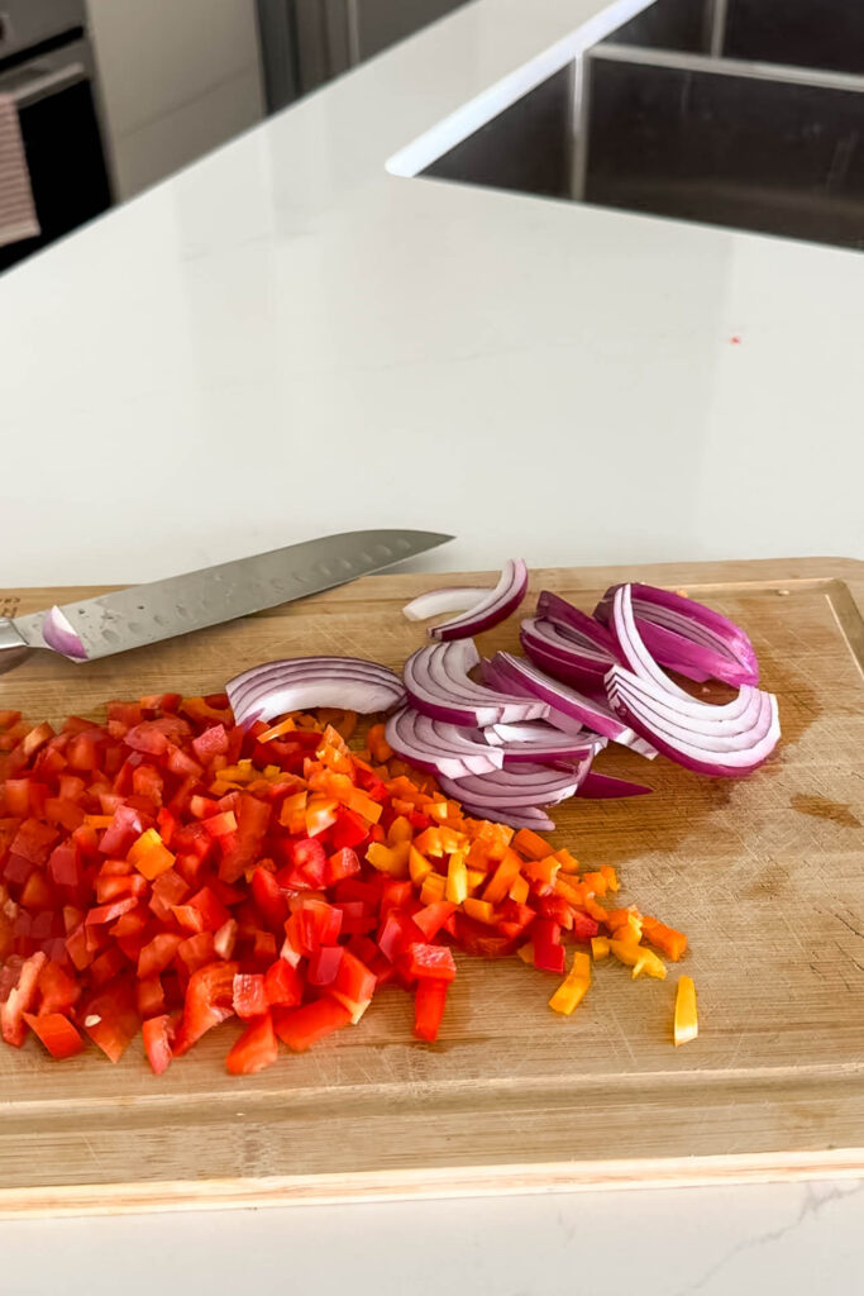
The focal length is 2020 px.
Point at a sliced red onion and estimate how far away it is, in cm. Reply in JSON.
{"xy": [313, 687], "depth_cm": 78.7}
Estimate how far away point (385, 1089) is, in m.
0.662
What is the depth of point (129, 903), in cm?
68.8
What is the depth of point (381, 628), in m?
0.843
